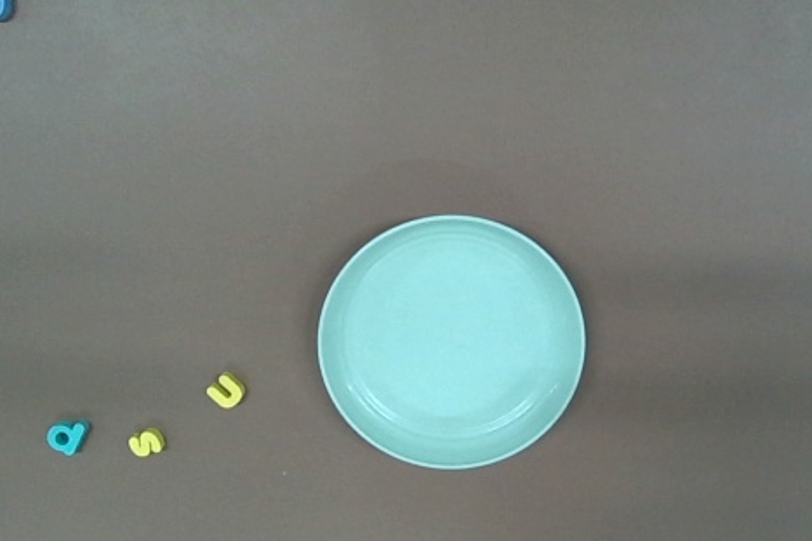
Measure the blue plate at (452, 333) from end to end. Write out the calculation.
Actual span ≈ 19.7 cm
Opposite edges: (319, 342), (585, 342)
Apparent span = 585 - 319 = 266 px
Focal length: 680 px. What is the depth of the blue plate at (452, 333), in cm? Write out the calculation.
Depth = focal length × actual span / apparent span = 680 × 19.7 / 266 = 50.4 cm
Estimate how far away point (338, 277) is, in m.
0.478
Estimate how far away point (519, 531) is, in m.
0.572
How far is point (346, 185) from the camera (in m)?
0.487
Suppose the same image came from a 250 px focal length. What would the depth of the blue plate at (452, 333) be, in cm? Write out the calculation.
Depth = focal length × actual span / apparent span = 250 × 19.7 / 266 = 18.5 cm
